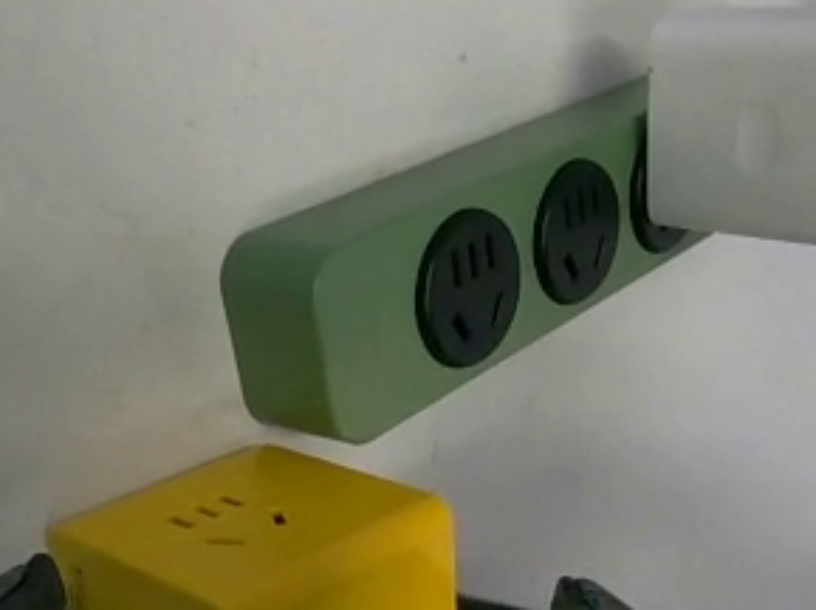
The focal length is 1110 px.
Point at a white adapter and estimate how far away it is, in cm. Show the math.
Position in the image: (777, 105)
Endpoints: (782, 9), (782, 238)
Span in pixels = 238 - 9 = 229 px
Actual span ≈ 5.4 cm
Distance from the camera = focal length × actual span / span in pixels = 1110 × 5.4 / 229 = 26.2 cm
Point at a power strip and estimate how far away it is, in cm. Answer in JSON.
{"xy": [374, 300], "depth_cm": 23.6}
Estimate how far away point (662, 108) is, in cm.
28.5
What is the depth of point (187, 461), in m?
0.246
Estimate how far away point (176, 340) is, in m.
0.237
